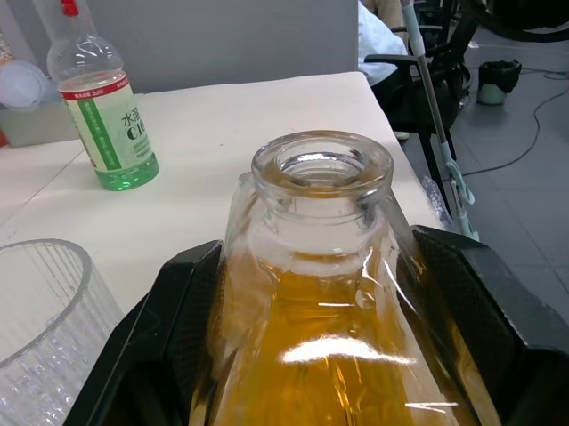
Query: Give me the depth of the spot at (349, 311). Round it.
Result: Roughly 3 in.
Query: How far does the spot at (138, 149) lie from the point of view of this shot? Round it.
Result: I'd estimate 14 in.
Query: Depth of the spot at (353, 106) from the viewer? Round it.
Result: I'd estimate 19 in.
Query: camera to the spot at (274, 288) distance pls
Round it.
Result: That's 3 in.
Query: the spot at (32, 359) further than 2.3 in from cam
Return a boolean.
Result: true
Query: Say the depth of the spot at (365, 358). Round it.
Result: Close to 3 in.
Query: How far does the spot at (159, 191) lie from the point of view of this shot? Round it.
Result: The camera is 14 in from the spot at (159, 191).
